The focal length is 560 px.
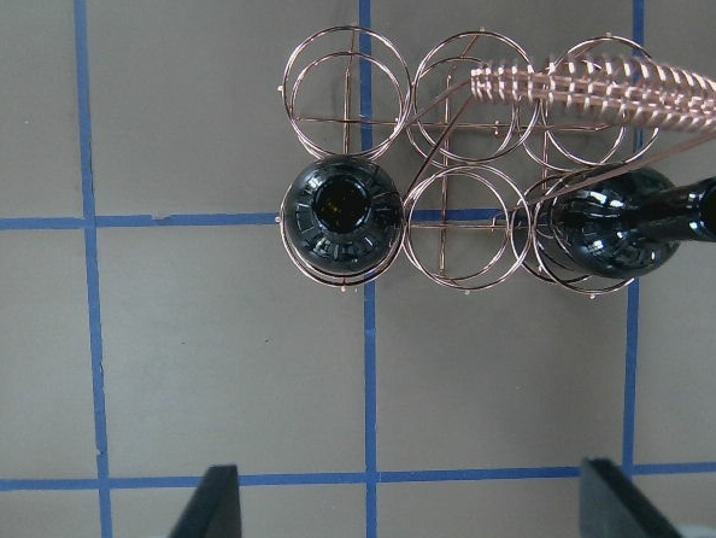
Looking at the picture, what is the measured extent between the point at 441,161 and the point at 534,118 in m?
0.110

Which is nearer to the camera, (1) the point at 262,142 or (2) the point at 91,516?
(1) the point at 262,142

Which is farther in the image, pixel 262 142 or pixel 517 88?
pixel 262 142

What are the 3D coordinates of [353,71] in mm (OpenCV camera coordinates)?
(-4, -170, 480)

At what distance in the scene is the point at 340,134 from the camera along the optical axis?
485 millimetres

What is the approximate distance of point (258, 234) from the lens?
492mm

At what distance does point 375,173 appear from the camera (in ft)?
1.091

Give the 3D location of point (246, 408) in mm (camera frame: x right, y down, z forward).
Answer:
(-101, 126, 508)

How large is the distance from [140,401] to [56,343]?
90mm

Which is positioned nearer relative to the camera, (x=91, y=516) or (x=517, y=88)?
(x=517, y=88)

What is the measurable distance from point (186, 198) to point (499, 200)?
268 mm

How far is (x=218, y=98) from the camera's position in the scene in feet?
1.578

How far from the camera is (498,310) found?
49.9cm

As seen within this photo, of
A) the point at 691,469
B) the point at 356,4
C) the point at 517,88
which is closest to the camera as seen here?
the point at 517,88

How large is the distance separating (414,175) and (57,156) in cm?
31.0

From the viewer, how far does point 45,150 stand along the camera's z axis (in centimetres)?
48.5

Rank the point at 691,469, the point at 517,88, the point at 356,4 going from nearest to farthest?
the point at 517,88 → the point at 356,4 → the point at 691,469

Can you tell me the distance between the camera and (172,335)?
19.72 inches

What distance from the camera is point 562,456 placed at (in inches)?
20.15

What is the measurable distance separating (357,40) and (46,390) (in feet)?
1.362

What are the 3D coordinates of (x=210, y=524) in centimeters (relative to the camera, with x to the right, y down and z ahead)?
(-3.1, 5.4, 11.9)

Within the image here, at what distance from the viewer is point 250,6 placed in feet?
1.554

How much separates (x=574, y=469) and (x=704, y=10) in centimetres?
42.5
